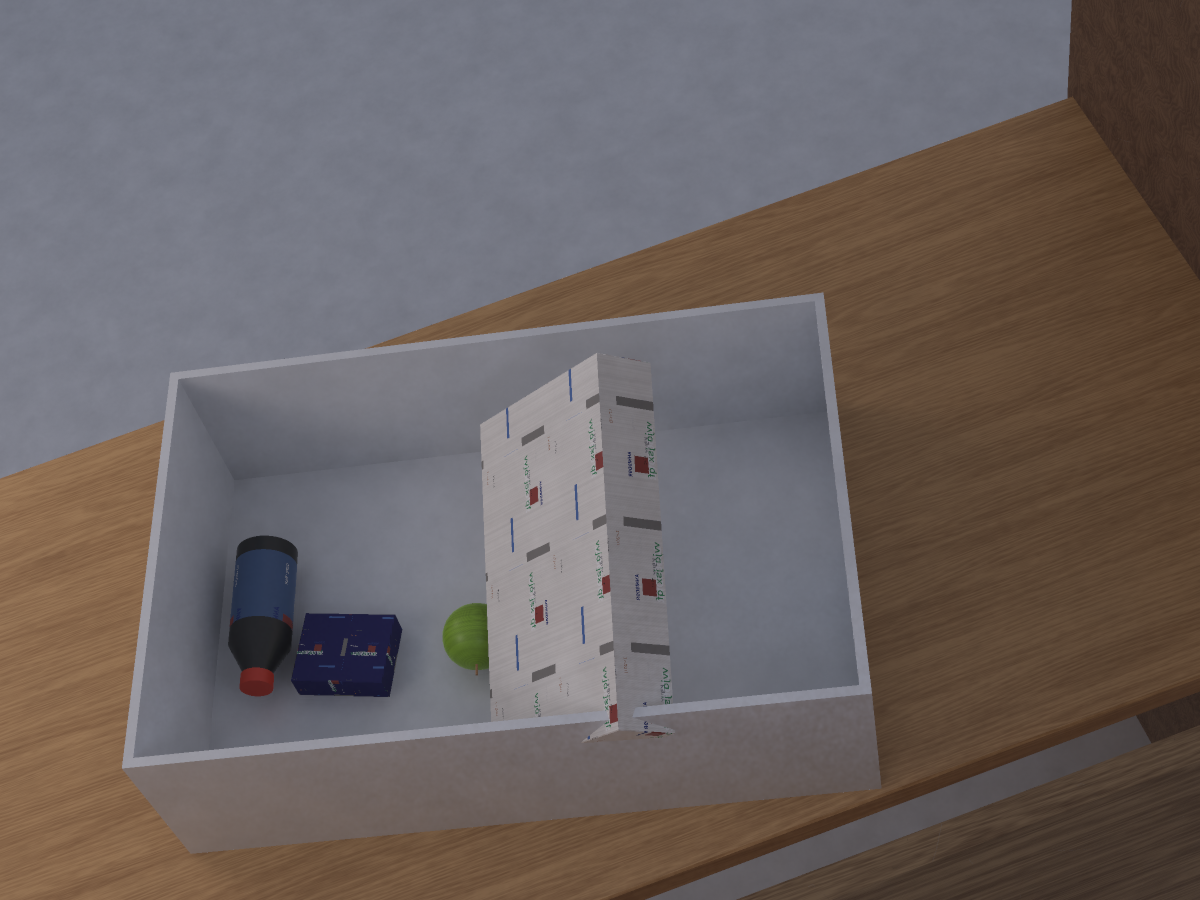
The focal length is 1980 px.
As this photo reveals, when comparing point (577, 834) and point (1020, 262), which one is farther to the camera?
point (1020, 262)

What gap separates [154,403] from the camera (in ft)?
10.663

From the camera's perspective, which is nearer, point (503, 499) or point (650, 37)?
point (503, 499)

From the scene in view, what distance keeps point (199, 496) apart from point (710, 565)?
0.477 m

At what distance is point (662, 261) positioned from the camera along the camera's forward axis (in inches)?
79.75

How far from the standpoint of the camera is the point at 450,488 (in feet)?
6.238

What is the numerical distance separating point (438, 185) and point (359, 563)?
166.1 cm

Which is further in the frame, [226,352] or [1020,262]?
[226,352]

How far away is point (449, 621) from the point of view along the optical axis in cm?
175.2

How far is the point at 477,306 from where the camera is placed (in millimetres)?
3259

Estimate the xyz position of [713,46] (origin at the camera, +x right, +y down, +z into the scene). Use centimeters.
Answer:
(20.2, -71.6, 351.7)

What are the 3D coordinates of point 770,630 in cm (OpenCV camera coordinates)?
(15.1, 16.0, 175.7)

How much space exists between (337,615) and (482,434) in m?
0.214

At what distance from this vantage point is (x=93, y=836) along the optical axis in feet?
5.744

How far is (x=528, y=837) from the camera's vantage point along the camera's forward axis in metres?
1.684

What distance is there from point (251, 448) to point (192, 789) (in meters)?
0.398

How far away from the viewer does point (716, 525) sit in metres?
1.829
